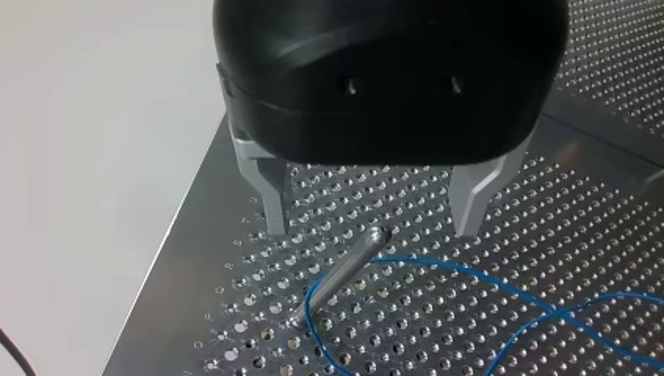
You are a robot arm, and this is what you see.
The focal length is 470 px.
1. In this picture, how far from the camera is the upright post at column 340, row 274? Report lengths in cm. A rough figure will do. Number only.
27
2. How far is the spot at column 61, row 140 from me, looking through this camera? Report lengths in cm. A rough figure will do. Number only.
37
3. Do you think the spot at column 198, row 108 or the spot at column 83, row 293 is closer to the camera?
spot at column 83, row 293
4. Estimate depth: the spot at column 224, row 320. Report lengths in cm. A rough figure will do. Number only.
34
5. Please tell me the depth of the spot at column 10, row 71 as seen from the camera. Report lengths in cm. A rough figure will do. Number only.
38
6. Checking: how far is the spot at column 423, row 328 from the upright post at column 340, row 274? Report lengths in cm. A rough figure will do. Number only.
15
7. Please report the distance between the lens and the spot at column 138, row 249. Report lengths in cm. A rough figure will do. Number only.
34
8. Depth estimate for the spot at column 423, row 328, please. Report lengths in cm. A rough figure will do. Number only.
39
